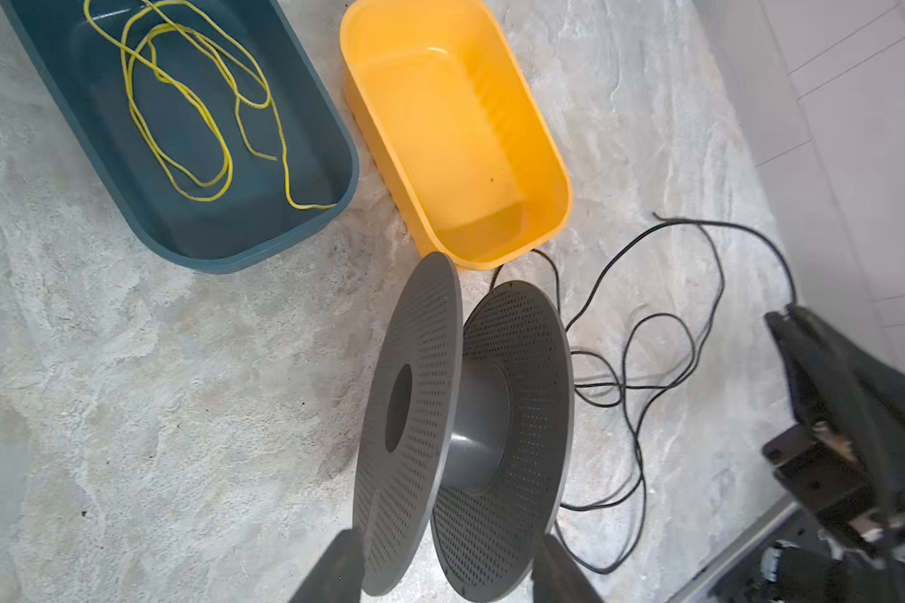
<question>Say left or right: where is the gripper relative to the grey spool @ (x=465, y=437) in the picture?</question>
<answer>left</answer>
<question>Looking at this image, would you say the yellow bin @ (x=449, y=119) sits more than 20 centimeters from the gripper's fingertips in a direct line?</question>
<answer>yes</answer>
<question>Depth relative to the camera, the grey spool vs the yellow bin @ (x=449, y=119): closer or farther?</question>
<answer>closer</answer>
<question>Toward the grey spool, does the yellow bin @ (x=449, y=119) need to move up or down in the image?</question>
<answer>down</answer>
